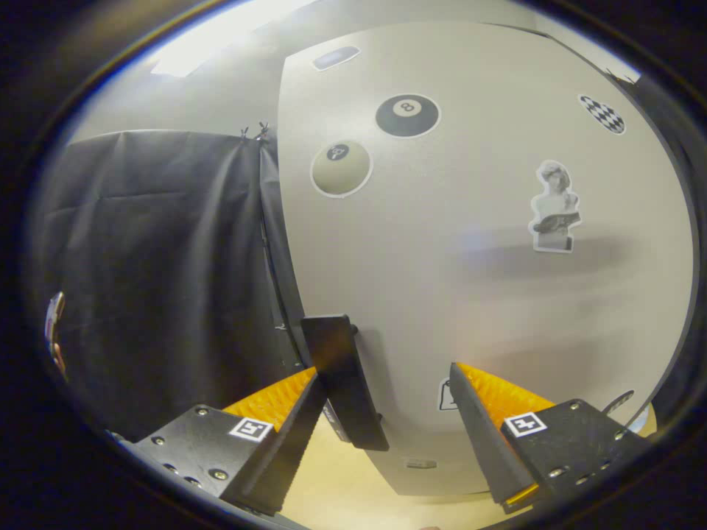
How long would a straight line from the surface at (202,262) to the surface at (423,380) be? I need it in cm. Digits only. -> 47.6
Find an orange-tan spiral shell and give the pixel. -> not in the image
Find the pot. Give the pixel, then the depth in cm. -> pot not found
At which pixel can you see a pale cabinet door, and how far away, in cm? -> (474,243), 13.5 centimeters
